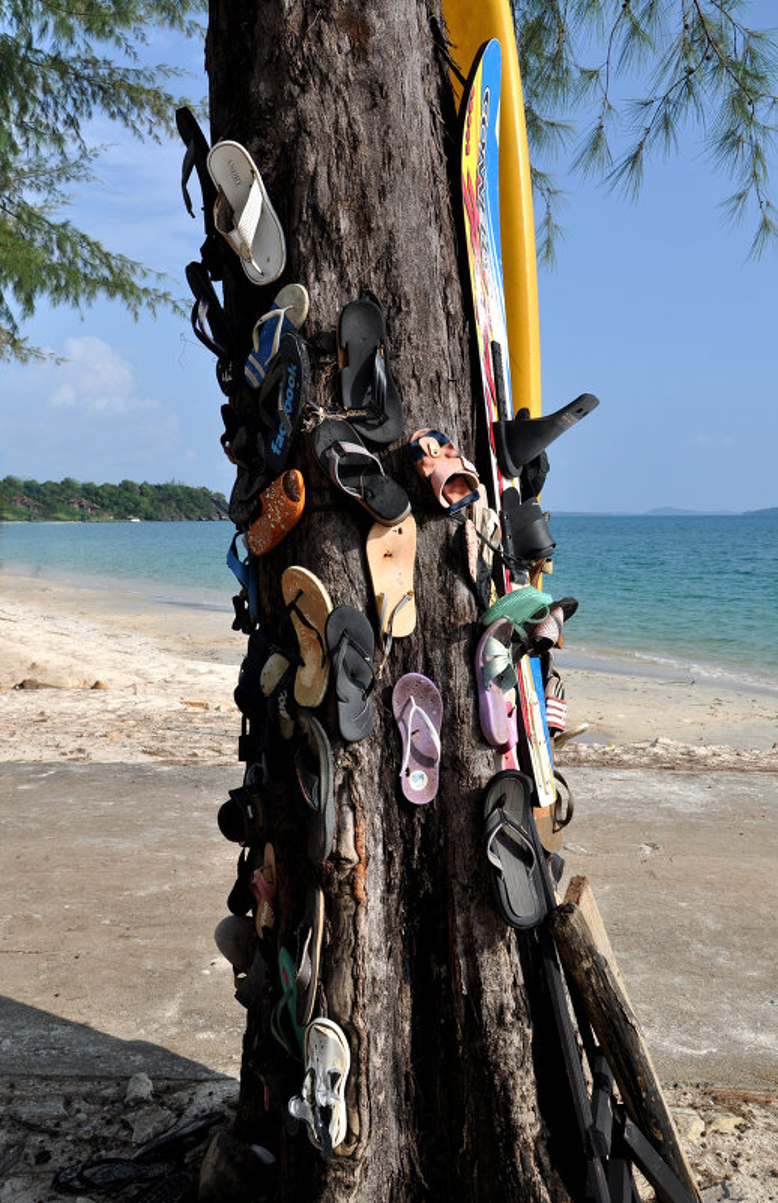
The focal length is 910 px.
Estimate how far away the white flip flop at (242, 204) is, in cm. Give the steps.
Edges: (214, 145), (272, 283)
Real size ≈ 23.5 cm
Size in pixels = √((272 − 214)² + (283 − 145)²) = 150 px
Depth = focal length × real size / size in pixels = 910 × 23.5 / 150 = 142.6 cm
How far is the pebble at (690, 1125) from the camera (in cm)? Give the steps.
Edges: (689, 1108), (689, 1142)
Real size ≈ 7.0 cm
Size in pixels = 1142 − 1108 = 34 px
Depth = focal length × real size / size in pixels = 910 × 7.0 / 34 = 187.4 cm
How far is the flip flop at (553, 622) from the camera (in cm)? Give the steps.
Edges: (564, 597), (541, 653)
Real size ≈ 10.2 cm
Size in pixels = √((564 − 541)² + (653 − 597)²) = 61 px
Depth = focal length × real size / size in pixels = 910 × 10.2 / 61 = 152.2 cm
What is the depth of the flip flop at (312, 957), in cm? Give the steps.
Edges: (318, 888), (301, 1026)
Real size ≈ 21.2 cm
Size in pixels = √((318 − 301)² + (1026 − 888)²) = 139 px
Depth = focal length × real size / size in pixels = 910 × 21.2 / 139 = 138.8 cm
